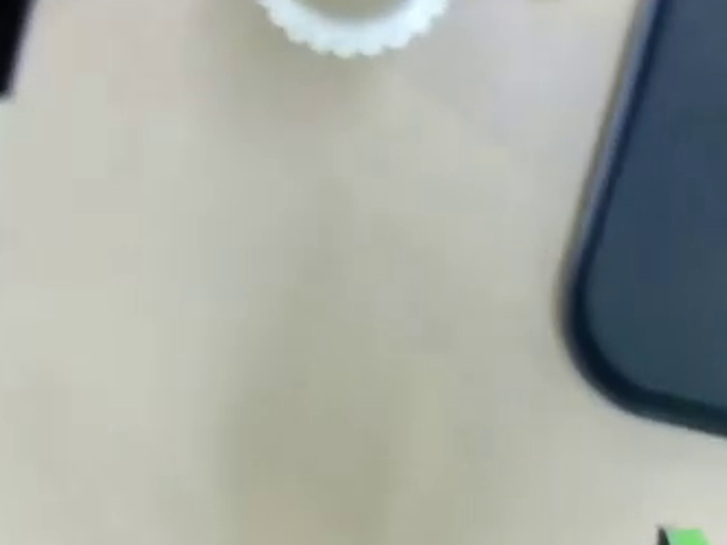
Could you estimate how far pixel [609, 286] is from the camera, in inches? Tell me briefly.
Relative to the camera, pixel [609, 286] sits at a depth of 14.2 inches.
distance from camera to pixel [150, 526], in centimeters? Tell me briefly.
The camera is separated from pixel [150, 526] by 40.2 centimeters.
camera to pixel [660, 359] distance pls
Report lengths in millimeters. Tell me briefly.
Pixel [660, 359] sits 365 millimeters from the camera.
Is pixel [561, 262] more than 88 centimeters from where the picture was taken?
no
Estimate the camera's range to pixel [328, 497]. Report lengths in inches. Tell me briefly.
Relative to the camera, pixel [328, 497] sits at a depth of 15.4 inches.
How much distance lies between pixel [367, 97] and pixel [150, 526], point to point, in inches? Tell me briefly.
The distance of pixel [367, 97] from pixel [150, 526] is about 9.7 inches.
